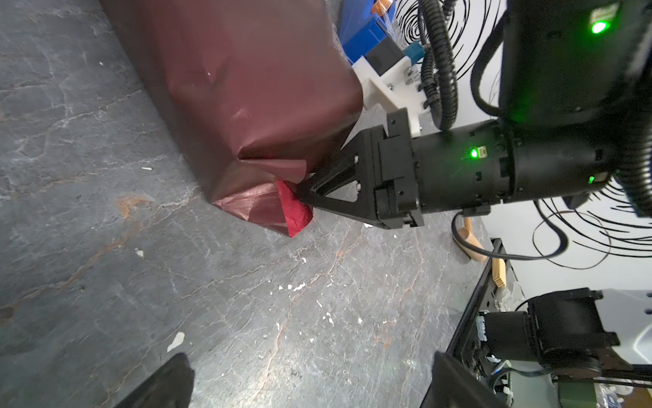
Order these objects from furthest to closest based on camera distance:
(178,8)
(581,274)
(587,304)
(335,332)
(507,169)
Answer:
(581,274)
(587,304)
(335,332)
(507,169)
(178,8)

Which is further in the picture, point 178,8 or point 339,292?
point 339,292

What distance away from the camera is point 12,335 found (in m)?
0.106

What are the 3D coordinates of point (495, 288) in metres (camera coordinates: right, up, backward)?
(0.333, -0.157, -0.522)

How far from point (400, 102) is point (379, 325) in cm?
20.4

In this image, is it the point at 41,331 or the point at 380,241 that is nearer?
the point at 41,331

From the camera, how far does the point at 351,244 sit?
28.2 centimetres

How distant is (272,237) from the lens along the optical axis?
216 millimetres

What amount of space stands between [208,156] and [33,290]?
106 mm

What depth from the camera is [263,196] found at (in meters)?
0.200

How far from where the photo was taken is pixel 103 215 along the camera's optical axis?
0.468 ft

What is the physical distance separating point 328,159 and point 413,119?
76 millimetres

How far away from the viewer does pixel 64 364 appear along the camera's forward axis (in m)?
0.114

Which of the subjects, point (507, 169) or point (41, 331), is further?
point (507, 169)

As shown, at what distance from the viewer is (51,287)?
11.9 cm

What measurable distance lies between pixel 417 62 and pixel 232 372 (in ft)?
0.905

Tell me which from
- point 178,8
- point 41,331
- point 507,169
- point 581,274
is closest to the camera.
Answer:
point 41,331

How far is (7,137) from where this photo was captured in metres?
0.126

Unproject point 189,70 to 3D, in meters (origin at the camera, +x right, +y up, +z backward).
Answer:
(-0.081, 0.073, -0.151)

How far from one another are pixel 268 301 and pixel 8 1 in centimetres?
23.3

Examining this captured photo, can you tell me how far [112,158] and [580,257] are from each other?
798mm

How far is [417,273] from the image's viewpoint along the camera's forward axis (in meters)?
0.353

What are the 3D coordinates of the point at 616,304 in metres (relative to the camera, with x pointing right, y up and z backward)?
(0.326, -0.106, -0.304)
